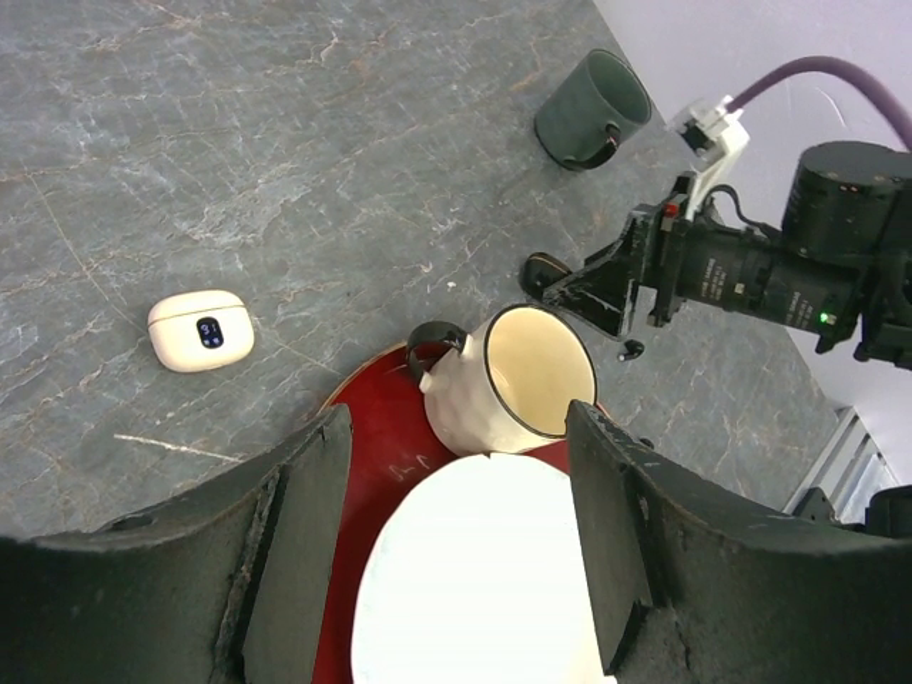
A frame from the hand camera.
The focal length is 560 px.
Input: How far off are the gripper fingertips from the white charging case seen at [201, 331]?
Options: 40 cm | 22 cm
Output: 22 cm
Input: fingertips to the cream mug under 10 cm?
Options: Yes | No
Output: No
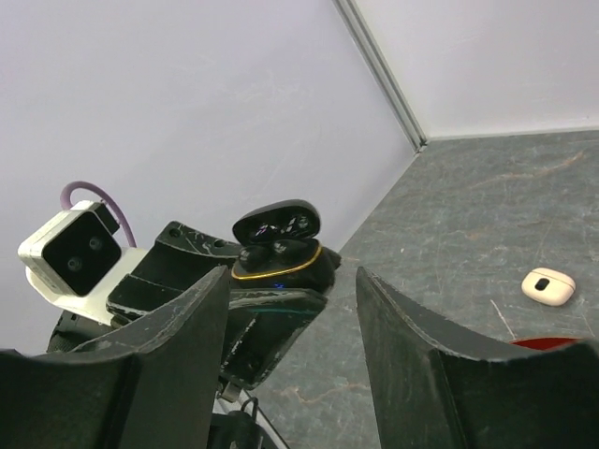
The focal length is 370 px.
Input: How far off are the gripper fingertips from the small black earbud seen at [253, 256]?
Options: 5 cm | 3 cm | 7 cm | 11 cm
Output: 5 cm
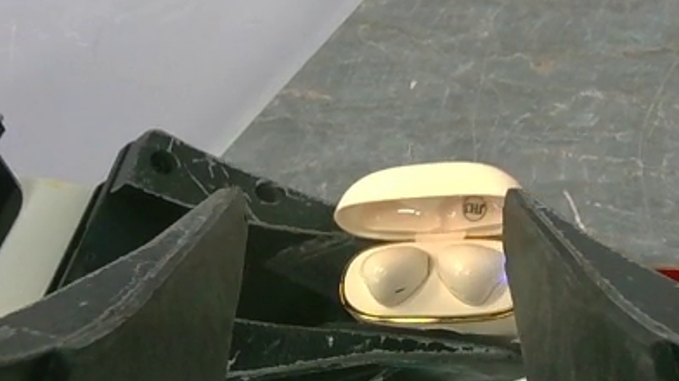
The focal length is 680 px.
Input: How far off are the gripper fingertips from the white earbud seen at [395, 271]?
Options: 2 cm | 3 cm
Output: 3 cm
